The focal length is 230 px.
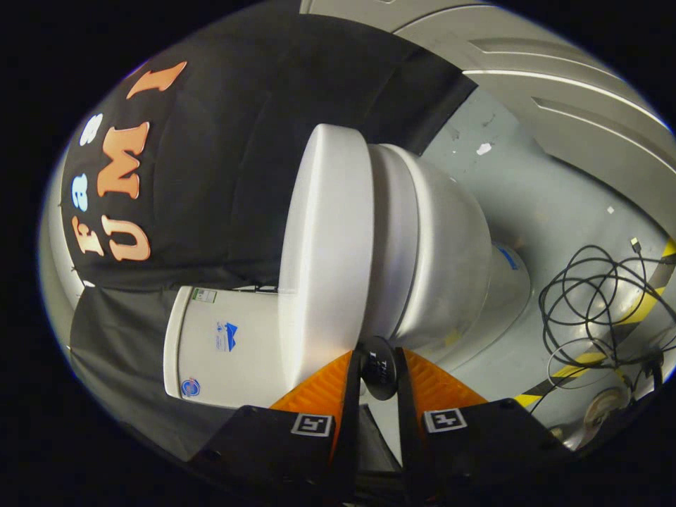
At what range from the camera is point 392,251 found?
0.135 m

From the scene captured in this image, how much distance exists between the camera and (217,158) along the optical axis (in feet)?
2.554

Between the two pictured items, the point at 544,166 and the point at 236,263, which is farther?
the point at 236,263

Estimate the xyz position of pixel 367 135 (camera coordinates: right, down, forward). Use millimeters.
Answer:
(102, -569, 845)

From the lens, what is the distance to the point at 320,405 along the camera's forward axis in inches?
3.02

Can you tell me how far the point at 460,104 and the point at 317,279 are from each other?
42.36 inches

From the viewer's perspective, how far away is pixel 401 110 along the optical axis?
0.759 meters

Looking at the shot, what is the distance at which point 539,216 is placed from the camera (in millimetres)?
349

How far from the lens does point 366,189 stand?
0.444 ft

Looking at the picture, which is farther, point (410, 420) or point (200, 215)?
point (200, 215)

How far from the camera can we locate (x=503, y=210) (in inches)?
17.90

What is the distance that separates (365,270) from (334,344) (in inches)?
2.24

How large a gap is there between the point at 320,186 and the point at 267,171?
89.0 cm

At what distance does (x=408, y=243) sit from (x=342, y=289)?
0.172ft

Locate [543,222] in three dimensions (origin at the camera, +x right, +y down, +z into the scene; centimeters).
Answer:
(42.7, -8.3, 33.8)

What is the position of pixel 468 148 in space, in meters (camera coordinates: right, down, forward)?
(0.416, -0.415, 0.603)

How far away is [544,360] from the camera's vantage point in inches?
9.36

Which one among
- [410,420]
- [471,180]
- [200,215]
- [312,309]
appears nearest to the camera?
[410,420]

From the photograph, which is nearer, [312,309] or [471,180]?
[312,309]

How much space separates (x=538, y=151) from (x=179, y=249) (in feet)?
5.290

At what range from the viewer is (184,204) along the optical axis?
2.950 feet

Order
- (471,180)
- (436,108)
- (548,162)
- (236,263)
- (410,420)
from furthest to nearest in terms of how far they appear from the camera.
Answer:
(236,263) → (436,108) → (471,180) → (548,162) → (410,420)
